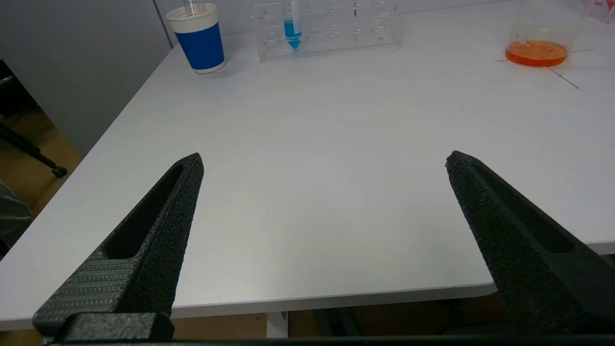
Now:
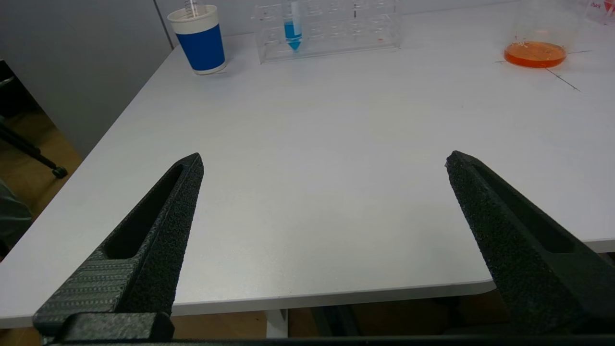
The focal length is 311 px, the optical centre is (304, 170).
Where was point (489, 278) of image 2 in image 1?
[490, 280]
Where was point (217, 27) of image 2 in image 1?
[216, 25]
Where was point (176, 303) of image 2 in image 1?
[175, 305]
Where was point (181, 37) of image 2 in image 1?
[180, 36]
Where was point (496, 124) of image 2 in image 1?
[498, 124]
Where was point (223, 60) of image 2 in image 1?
[222, 59]
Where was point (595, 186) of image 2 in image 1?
[598, 186]
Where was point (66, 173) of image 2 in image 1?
[66, 172]
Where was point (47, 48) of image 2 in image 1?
[46, 47]
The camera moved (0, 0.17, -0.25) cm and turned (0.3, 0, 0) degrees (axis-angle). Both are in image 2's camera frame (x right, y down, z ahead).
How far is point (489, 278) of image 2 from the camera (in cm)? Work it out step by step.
Same point in image 1: (490, 280)
Lens distortion: small
Corrected for the turn = (490, 280) rotated by (-0.3, 0, 0) degrees = (490, 282)
Parallax in y = 282 − 278 = 4 px, too small to triangulate
Estimated depth ≈ 20.9 cm
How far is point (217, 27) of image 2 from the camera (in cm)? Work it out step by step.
Same point in image 1: (216, 25)
Lens distortion: small
Corrected for the turn = (216, 25) rotated by (-0.3, 0, 0) degrees = (216, 27)
Parallax in x = 216 − 217 = -1 px, too small to triangulate
Estimated depth ≈ 48.4 cm
